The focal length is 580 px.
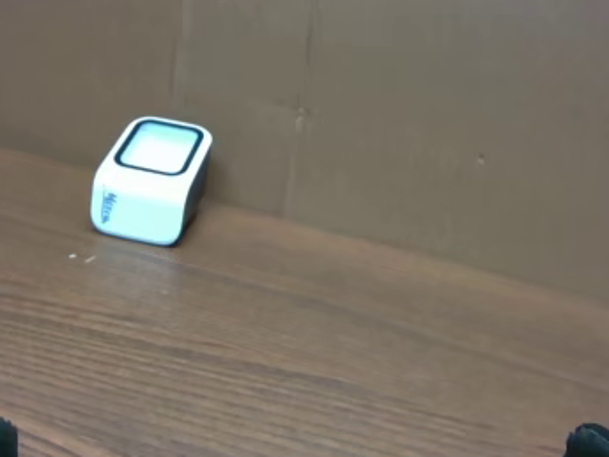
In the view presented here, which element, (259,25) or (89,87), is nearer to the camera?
(259,25)

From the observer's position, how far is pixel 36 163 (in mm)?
680

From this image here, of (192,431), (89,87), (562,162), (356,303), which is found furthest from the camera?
(89,87)

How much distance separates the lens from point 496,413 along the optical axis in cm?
40.6

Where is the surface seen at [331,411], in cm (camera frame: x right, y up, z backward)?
(1.8, -12.1, -37.7)

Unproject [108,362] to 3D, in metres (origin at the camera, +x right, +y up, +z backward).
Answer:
(-0.132, -0.090, -0.382)

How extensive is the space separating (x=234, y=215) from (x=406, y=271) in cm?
20.0

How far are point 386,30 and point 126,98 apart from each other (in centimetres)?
30.6

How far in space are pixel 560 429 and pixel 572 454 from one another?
1.165 ft

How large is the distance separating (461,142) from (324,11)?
0.190 m

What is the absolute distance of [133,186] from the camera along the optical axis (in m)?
0.526

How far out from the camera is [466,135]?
0.585 metres

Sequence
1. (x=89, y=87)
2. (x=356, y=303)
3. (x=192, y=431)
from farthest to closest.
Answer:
1. (x=89, y=87)
2. (x=356, y=303)
3. (x=192, y=431)

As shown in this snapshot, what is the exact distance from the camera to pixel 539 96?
0.556m

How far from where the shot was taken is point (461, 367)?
45.2 centimetres

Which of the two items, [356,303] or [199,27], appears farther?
[199,27]

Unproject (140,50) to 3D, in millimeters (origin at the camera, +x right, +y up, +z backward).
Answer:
(-184, 199, -642)

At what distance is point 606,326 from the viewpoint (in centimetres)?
55.5

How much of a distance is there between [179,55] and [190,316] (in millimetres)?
321

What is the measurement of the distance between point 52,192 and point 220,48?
0.238 meters

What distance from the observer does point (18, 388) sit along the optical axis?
345 millimetres

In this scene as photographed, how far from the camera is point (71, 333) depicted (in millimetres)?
402

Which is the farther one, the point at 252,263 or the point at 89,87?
the point at 89,87
